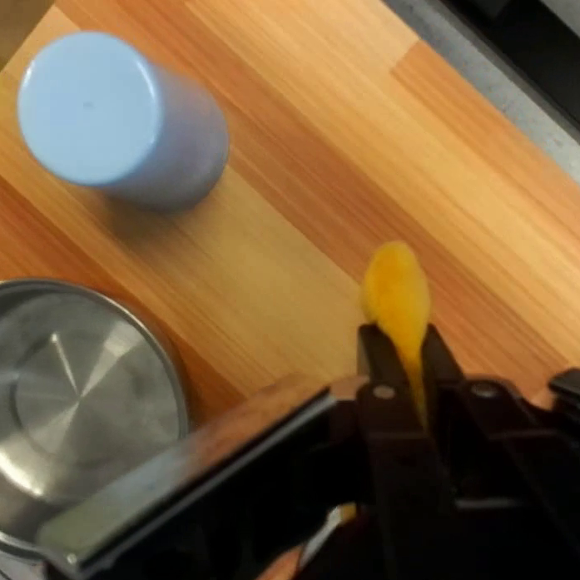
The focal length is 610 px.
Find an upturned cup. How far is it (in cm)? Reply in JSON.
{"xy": [119, 120], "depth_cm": 16.0}
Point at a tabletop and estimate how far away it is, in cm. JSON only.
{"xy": [269, 257], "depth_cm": 23.1}
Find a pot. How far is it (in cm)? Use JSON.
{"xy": [46, 408], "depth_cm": 22.5}
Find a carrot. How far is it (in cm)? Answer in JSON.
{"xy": [395, 286], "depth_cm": 17.7}
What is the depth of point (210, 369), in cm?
23.5
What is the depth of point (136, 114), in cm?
16.0
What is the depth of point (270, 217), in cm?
23.0
